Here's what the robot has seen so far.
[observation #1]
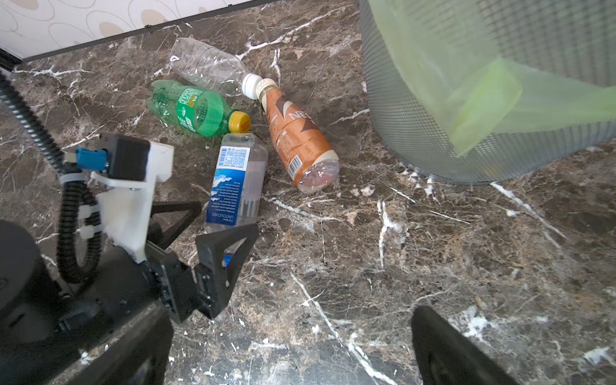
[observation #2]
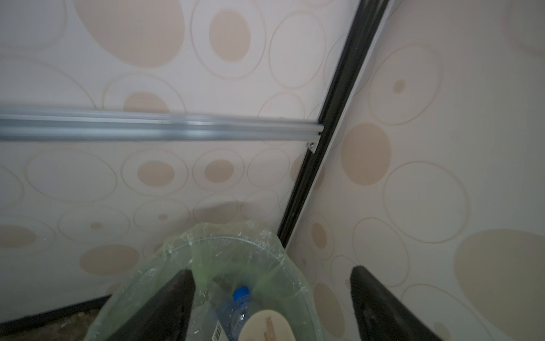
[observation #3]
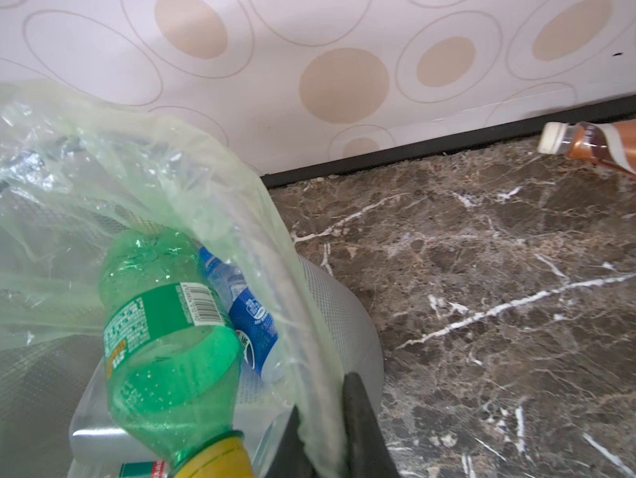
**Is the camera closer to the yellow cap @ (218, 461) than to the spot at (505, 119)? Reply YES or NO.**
YES.

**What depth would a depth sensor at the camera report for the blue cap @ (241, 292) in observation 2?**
Depth: 36.4cm.

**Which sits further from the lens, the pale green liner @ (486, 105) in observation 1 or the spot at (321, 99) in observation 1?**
The spot at (321, 99) in observation 1 lies farther out.

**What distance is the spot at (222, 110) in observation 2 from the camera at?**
It's about 32.2cm away.

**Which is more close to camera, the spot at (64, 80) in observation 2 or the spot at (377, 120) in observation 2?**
The nearer one is the spot at (64, 80) in observation 2.

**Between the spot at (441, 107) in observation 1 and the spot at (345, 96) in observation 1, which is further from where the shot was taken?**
The spot at (345, 96) in observation 1, I'd say.

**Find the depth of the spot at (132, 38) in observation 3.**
25.2cm, roughly.

